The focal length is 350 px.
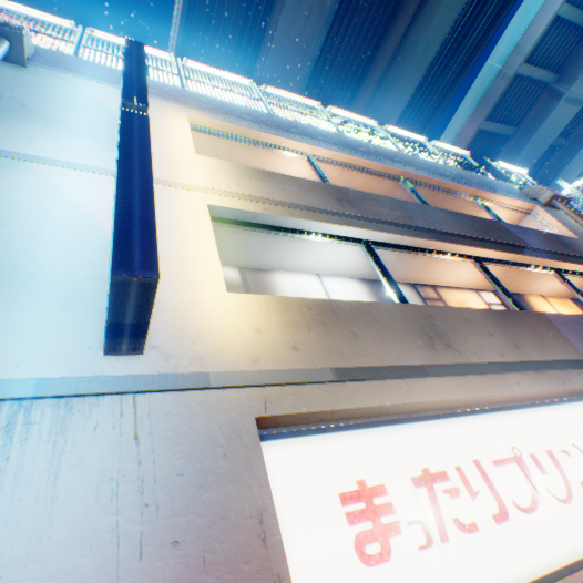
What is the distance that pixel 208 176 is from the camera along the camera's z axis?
17.2 feet

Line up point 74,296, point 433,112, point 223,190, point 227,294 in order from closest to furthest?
point 74,296, point 227,294, point 223,190, point 433,112

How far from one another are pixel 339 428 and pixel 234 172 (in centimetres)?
416

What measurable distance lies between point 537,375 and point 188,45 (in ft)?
67.8

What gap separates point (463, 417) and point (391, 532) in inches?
69.9

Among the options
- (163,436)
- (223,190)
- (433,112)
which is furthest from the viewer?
(433,112)

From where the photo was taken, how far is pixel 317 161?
823 centimetres

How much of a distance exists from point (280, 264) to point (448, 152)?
26632 mm

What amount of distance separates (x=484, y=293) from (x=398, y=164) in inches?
151

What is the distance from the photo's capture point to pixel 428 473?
3504 millimetres

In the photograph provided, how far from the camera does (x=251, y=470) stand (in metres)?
2.60

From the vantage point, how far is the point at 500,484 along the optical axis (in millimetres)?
3771

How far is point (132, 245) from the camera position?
2.38 metres

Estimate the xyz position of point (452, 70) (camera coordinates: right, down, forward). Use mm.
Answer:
(10254, -14231, 23303)

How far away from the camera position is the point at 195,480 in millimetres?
2405

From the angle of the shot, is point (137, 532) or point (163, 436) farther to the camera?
point (163, 436)

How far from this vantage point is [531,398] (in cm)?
502

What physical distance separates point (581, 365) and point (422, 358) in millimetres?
3141

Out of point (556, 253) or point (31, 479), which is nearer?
point (31, 479)

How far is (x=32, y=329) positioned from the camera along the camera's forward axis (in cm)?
262

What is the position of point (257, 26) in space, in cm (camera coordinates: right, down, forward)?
(-179, -1367, 1786)

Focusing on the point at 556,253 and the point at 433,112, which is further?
the point at 433,112

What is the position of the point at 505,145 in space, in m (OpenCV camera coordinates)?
(15.70, -10.80, 27.21)
